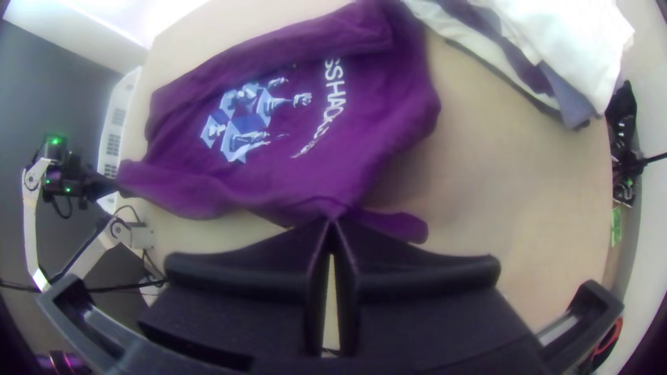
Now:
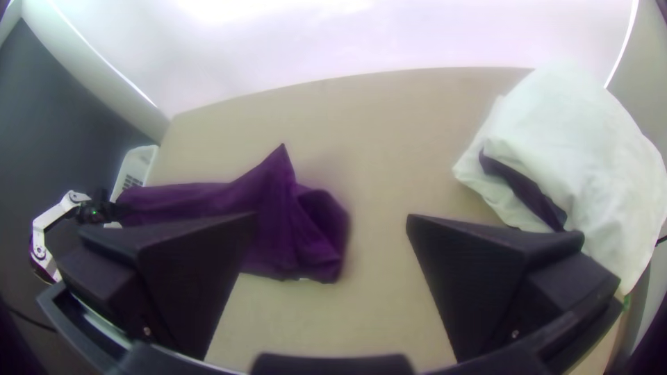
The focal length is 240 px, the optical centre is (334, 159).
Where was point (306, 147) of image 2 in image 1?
[267, 16]
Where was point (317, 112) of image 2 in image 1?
out of view
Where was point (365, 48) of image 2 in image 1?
out of view
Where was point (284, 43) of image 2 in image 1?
out of view
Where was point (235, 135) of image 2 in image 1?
[210, 27]
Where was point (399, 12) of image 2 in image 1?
out of view
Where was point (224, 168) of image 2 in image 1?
[200, 53]
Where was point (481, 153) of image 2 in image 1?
out of view
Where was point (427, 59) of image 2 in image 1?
out of view
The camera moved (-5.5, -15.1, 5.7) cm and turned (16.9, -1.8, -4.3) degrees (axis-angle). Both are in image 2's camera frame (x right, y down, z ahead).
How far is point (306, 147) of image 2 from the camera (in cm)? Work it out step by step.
Same point in image 1: (267, 16)
Lens distortion: too large to triangulate
Estimated depth ≈ 43.5 cm
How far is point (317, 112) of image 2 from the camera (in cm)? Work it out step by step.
Same point in image 1: out of view, so can't triangulate
Estimated depth ≈ 46.6 cm
